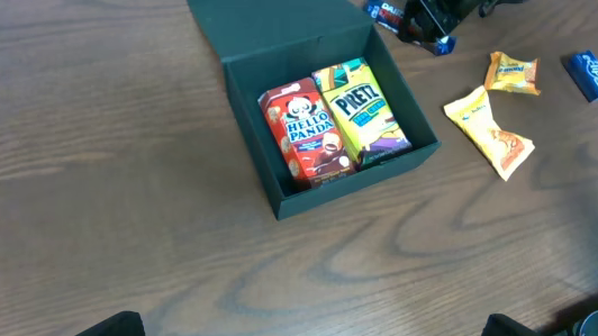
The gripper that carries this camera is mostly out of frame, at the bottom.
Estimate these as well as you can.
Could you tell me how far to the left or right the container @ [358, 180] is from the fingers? 55 mm right.
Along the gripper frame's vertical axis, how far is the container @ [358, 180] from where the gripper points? 88 mm down.
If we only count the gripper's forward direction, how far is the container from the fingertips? 314 mm.
